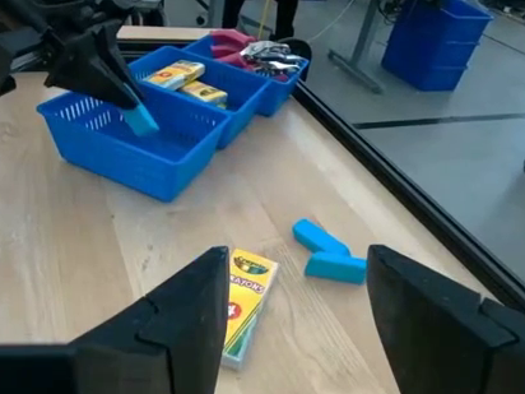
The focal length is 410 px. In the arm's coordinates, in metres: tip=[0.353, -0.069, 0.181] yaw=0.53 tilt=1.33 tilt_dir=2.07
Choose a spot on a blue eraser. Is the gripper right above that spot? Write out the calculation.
Blue eraser: pixel (320, 241)
Spot straight below the gripper: below the image
Offset right in the image ≈ 0.067 m
Offset up in the image ≈ 0.198 m
Image right, in the arm's axes = (cos(yaw), sin(yaw)) = (cos(0.53), sin(0.53)) = (0.863, 0.506)
Image up, in the arm's axes = (-sin(yaw), cos(yaw)) = (-0.506, 0.863)
Move = offset right × image right + offset up × image up = 0.067 × (0.863, 0.506) + 0.198 × (-0.506, 0.863) = (-0.042, 0.205) m
Target = tip + move = (0.353, -0.069) + (-0.042, 0.205) = (0.311, 0.136) m
Length of the move = √((-0.042)² + 0.205²) = 0.209 m
Lined up (within 0.02 m)? 0.209 ≥ 0.02, so no
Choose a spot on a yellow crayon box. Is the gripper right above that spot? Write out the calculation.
Yellow crayon box: pixel (184, 72)
Spot straight below the gripper: below the image
Offset right in the image ≈ -0.089 m
Offset up in the image ≈ 0.412 m
Image right, in the arm's axes = (cos(yaw), sin(yaw)) = (cos(0.53), sin(0.53)) = (0.863, 0.506)
Image up, in the arm's axes = (-sin(yaw), cos(yaw)) = (-0.506, 0.863)
Move = offset right × image right + offset up × image up = -0.089 × (0.863, 0.506) + 0.412 × (-0.506, 0.863) = (-0.285, 0.311) m
Target = tip + move = (0.353, -0.069) + (-0.285, 0.311) = (0.068, 0.242) m
Length of the move = √((-0.285)² + 0.311²) = 0.422 m
Lined up (within 0.02 m)? 0.422 ≥ 0.02, so no
